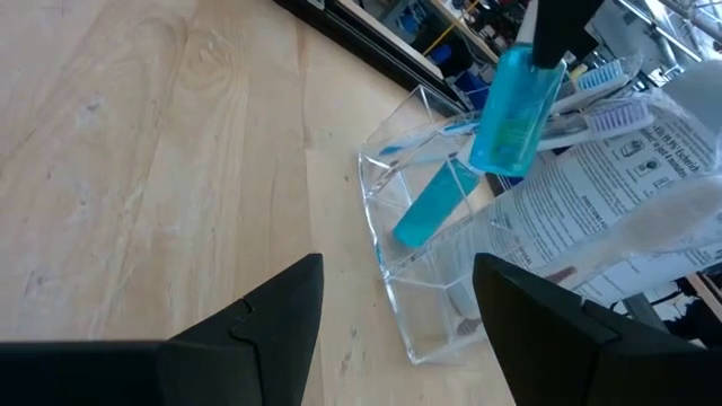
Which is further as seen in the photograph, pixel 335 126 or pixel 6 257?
pixel 335 126

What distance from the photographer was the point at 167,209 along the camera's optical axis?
0.17m

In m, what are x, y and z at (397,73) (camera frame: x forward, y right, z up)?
(0.481, 0.046, 0.173)

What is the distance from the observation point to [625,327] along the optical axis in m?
0.06

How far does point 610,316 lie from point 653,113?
196mm

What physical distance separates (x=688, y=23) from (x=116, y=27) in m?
5.60

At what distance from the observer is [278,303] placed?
72 mm

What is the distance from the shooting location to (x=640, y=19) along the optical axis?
13.687 feet

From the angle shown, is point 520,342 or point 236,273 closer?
point 520,342

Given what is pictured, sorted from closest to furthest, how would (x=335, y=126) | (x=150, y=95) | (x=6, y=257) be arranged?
1. (x=6, y=257)
2. (x=150, y=95)
3. (x=335, y=126)

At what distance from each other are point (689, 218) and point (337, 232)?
0.638ft

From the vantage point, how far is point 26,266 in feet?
0.41

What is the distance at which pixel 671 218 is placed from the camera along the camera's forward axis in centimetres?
19.0

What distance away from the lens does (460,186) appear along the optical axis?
0.24 metres

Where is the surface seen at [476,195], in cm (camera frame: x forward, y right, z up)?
(45.2, 14.1, 1.1)

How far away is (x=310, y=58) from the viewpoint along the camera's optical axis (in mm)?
365

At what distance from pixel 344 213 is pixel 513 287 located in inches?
7.22
